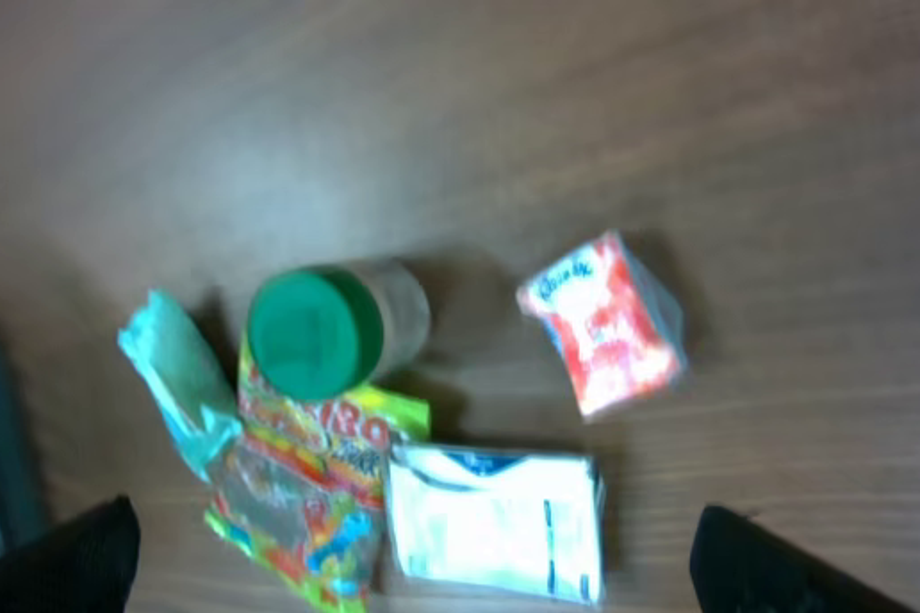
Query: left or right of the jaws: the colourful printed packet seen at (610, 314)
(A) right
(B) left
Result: (A) right
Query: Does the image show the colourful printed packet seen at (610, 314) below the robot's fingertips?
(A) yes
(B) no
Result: (B) no
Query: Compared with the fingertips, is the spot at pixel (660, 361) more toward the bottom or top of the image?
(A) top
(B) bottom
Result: (A) top
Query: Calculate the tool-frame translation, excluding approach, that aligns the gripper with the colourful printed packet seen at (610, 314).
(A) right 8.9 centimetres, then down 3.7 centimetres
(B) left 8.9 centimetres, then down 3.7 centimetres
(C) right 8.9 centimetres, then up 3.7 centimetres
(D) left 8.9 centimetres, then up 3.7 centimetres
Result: (A) right 8.9 centimetres, then down 3.7 centimetres
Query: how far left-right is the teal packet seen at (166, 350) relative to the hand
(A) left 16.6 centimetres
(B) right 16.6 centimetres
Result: (A) left 16.6 centimetres
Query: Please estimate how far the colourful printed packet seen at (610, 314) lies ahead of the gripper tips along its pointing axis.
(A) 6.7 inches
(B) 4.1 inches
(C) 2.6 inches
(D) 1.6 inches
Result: (A) 6.7 inches
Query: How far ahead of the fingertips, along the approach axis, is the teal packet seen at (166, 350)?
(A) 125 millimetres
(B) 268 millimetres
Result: (B) 268 millimetres
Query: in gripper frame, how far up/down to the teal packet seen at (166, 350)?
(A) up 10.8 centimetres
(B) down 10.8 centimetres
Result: (B) down 10.8 centimetres
